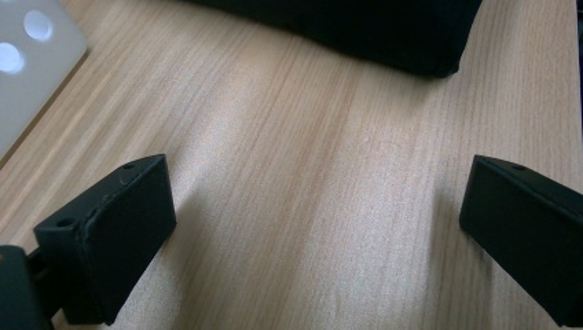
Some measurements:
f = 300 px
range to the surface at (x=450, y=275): 0.090 m
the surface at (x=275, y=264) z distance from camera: 0.091 m
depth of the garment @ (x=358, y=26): 0.114 m
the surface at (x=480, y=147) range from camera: 0.108 m
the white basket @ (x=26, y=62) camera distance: 0.100 m
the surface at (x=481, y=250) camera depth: 0.093 m
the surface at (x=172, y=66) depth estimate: 0.122 m
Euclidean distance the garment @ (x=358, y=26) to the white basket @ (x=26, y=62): 0.117 m
